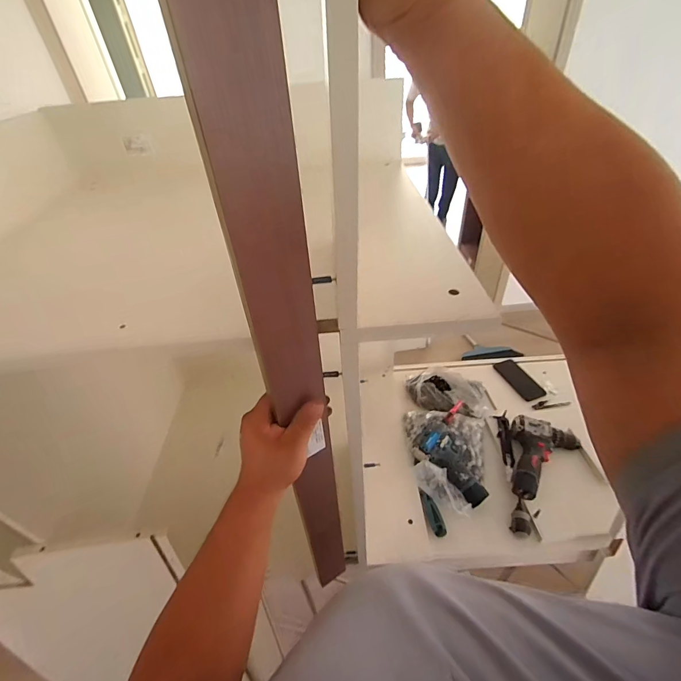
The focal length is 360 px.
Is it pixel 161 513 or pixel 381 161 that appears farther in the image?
pixel 161 513

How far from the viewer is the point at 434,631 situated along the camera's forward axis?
0.29 metres

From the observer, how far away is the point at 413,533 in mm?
828

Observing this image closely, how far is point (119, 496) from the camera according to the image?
35.28 inches

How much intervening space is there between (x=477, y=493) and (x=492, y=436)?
19.5cm

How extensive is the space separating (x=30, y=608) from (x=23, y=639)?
0.218ft

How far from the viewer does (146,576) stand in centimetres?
112.4

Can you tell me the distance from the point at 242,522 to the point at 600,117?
0.46m

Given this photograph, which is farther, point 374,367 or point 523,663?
point 374,367

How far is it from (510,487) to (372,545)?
365 millimetres

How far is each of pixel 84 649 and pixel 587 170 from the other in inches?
57.85

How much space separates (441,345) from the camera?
240.2 centimetres

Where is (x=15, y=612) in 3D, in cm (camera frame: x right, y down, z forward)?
(-78.5, 65.8, 87.8)

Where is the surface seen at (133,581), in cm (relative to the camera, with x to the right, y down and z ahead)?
(-62.6, 72.8, 109.9)

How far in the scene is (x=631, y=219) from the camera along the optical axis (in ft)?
0.68

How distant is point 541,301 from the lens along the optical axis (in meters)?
0.26

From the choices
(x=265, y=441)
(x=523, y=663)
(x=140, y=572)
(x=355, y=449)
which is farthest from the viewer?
(x=140, y=572)

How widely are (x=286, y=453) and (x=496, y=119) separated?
13.45 inches

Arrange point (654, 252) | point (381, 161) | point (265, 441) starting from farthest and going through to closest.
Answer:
point (381, 161) > point (265, 441) > point (654, 252)

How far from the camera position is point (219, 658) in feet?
1.21

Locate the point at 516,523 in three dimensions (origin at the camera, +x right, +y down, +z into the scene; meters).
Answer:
(0.399, 0.416, 0.825)

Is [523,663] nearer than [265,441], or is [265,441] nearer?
[523,663]

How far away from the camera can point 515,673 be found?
227mm
